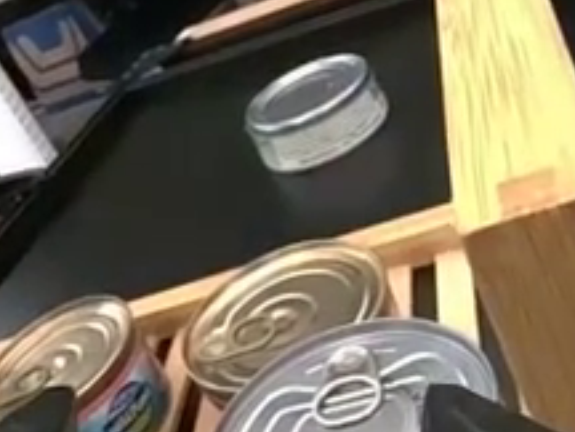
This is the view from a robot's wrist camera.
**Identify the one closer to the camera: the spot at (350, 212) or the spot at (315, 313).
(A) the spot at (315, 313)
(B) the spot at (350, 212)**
(A)

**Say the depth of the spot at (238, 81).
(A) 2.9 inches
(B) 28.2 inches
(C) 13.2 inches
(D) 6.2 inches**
(B)

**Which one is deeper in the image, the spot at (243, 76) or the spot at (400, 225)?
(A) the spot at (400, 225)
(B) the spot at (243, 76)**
(B)

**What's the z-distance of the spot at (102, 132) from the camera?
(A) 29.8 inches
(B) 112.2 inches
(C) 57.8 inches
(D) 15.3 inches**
(A)

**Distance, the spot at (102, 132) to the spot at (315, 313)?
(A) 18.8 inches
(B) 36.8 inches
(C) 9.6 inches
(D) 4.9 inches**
(A)

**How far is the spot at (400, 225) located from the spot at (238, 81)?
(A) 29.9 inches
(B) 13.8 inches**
(B)

